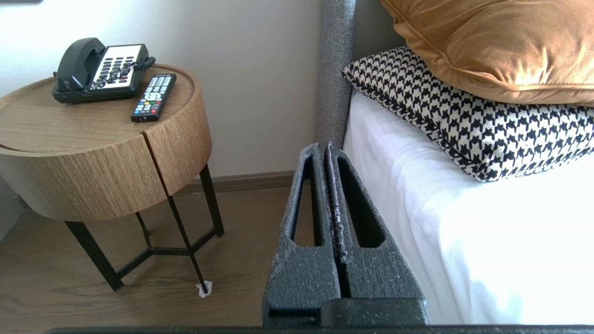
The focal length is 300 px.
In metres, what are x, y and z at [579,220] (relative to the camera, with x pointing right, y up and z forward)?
(0.352, -0.065, 0.369)

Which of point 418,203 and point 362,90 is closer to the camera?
point 418,203

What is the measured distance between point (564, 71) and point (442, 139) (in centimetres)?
15.9

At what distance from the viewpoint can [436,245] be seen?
1.299 ft

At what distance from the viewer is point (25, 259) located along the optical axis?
38.08 inches

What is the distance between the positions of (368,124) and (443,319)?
383 millimetres

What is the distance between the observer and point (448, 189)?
16.71 inches

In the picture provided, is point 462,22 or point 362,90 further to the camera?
point 362,90

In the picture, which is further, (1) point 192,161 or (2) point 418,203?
(1) point 192,161

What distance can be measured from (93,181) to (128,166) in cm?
6.1

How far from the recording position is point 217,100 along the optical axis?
987mm

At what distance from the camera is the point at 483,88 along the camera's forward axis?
1.169 feet

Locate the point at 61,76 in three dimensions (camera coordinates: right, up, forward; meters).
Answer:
(-0.457, 0.178, 0.568)

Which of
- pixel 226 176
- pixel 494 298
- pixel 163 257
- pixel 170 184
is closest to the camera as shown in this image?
pixel 494 298

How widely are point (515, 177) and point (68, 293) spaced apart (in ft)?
3.849

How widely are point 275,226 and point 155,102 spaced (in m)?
0.652

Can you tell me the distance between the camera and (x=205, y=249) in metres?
1.027

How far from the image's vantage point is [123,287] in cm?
91.9

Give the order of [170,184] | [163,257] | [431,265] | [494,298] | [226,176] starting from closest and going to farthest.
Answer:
[494,298], [431,265], [170,184], [163,257], [226,176]

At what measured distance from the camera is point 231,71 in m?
0.930

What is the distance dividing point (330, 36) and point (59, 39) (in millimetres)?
743

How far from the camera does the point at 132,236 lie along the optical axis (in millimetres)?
1059

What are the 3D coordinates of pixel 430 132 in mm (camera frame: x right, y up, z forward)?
(210, 57, 471)
